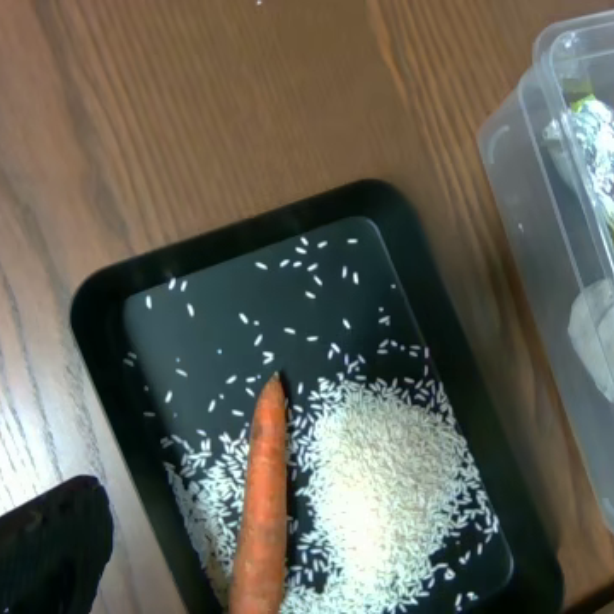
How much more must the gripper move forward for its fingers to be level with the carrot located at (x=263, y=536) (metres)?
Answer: ~0.134 metres
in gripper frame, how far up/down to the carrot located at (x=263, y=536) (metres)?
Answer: 0.161 metres down
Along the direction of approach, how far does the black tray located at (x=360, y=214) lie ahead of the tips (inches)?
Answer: ~10.1 inches
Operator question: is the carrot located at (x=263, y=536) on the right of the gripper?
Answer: No
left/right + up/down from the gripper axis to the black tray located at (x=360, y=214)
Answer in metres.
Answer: 0.004 metres to the left, 0.025 metres down
